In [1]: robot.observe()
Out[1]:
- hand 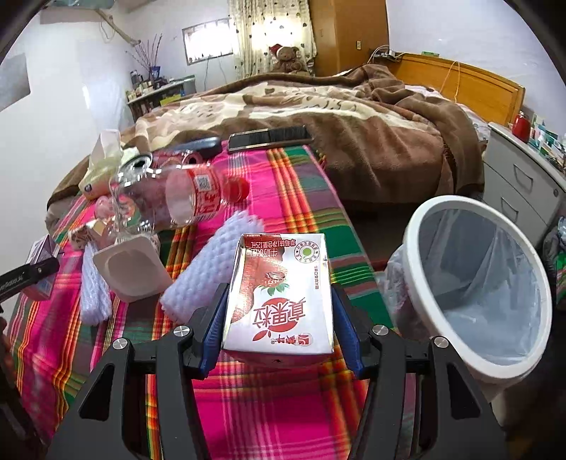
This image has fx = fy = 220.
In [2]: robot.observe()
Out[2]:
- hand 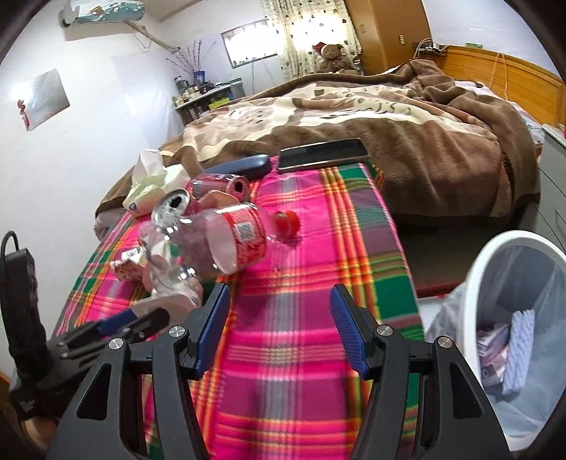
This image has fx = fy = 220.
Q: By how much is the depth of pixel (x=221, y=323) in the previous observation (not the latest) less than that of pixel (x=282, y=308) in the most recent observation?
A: 0.091 meters.
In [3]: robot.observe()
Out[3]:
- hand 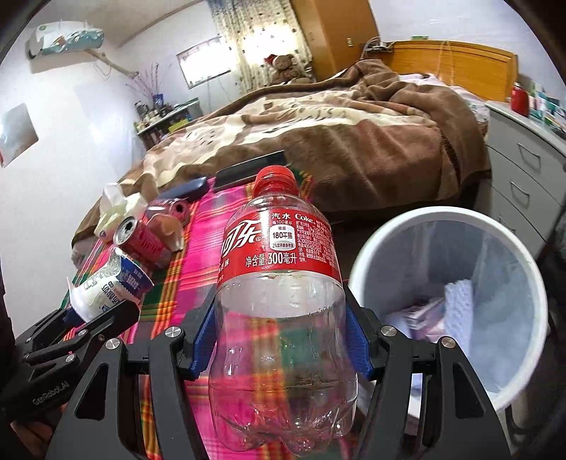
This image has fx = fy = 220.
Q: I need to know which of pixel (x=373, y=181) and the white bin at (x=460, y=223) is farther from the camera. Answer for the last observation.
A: Pixel (x=373, y=181).
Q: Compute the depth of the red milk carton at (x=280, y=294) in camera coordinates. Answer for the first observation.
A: 0.098 meters.
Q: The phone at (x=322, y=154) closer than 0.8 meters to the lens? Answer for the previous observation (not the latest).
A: Yes.
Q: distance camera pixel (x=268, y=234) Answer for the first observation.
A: 0.123 meters.
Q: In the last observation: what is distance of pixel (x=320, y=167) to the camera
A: 0.559 meters.
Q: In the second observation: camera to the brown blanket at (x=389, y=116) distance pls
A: 0.498 meters.
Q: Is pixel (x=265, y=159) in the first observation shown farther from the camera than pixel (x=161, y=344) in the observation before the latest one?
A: Yes.
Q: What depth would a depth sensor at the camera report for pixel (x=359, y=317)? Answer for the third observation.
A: 0.080 meters.
